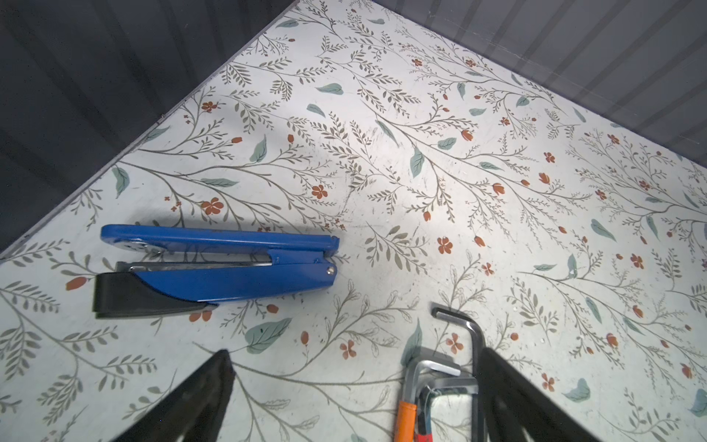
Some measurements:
Q1. Trading the positions of the orange-handled driver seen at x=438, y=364 and the blue stapler, which of them, the blue stapler or the orange-handled driver, moves to the left?
A1. the orange-handled driver

Q2. Suppose wrapping paper unrolled sideways across the frame reached the blue stapler first and the orange-handled driver second. Which edge, left or right, did it start at?
A2. left

